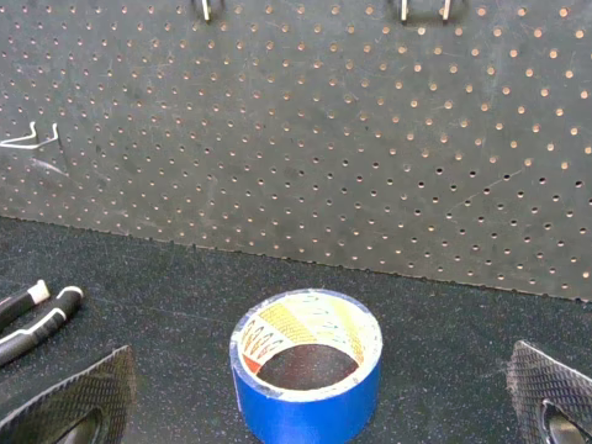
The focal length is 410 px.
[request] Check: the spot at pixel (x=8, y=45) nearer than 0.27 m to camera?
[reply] no
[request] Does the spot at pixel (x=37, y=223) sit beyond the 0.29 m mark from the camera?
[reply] yes
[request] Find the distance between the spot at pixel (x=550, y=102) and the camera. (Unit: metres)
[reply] 0.273 m
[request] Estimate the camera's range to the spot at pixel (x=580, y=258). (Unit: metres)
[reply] 0.310 m
